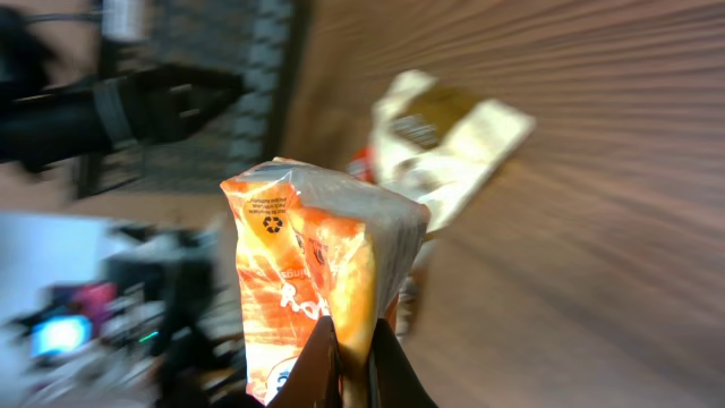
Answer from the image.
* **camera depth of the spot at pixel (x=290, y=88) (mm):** 598
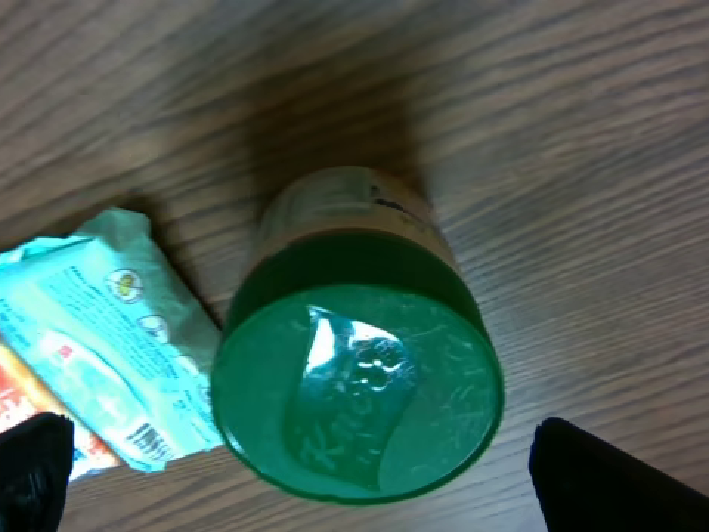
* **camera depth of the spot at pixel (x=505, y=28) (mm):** 149
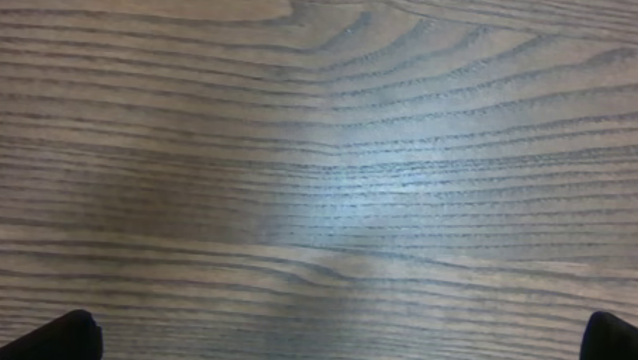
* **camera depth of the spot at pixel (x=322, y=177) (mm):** 228
